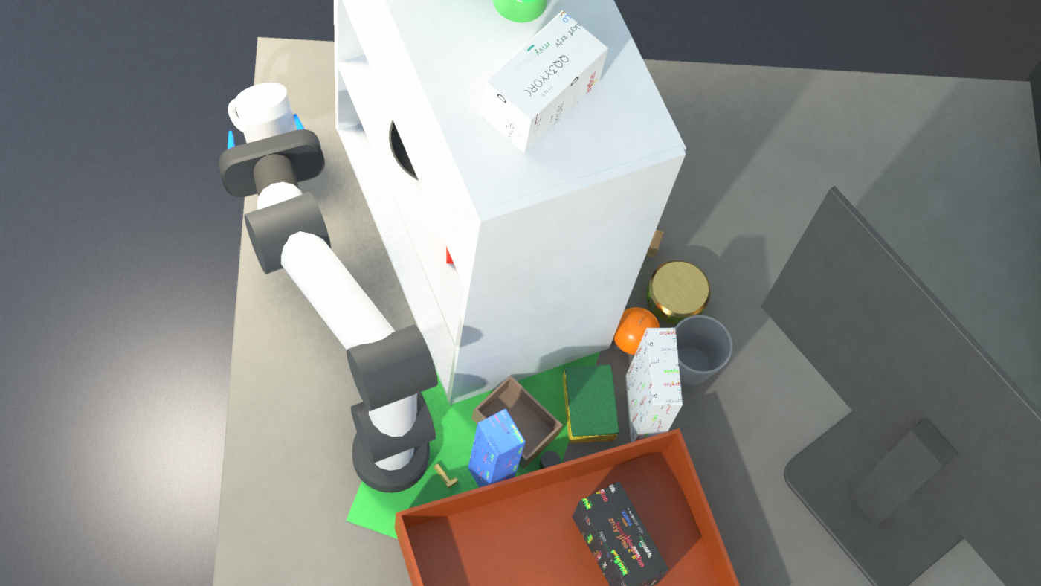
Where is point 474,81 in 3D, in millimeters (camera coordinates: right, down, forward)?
(-48, -223, 1784)

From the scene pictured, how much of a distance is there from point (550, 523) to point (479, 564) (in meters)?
0.11

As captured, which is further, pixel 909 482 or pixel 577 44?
pixel 909 482

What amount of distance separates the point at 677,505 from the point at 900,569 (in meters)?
0.30

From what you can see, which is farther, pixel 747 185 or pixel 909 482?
pixel 747 185

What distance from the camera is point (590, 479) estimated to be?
2.22 m

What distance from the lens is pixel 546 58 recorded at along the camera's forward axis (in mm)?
1720

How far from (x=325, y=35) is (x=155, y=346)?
26.73 inches

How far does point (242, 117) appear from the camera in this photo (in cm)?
222.2

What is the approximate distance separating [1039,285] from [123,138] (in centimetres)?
159.7

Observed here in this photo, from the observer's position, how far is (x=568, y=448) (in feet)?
7.33

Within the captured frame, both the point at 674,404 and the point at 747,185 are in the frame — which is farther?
the point at 747,185

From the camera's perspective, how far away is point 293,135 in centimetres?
215.6

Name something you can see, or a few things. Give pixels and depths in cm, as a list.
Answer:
- tray (523, 415): 224.2 cm
- cup (701, 348): 229.8 cm

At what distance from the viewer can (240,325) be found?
7.411ft

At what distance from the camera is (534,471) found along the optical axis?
2.14 m

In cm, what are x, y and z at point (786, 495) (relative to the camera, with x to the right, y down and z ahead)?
(35.1, 26.7, 223.8)

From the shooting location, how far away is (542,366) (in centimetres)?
224.9
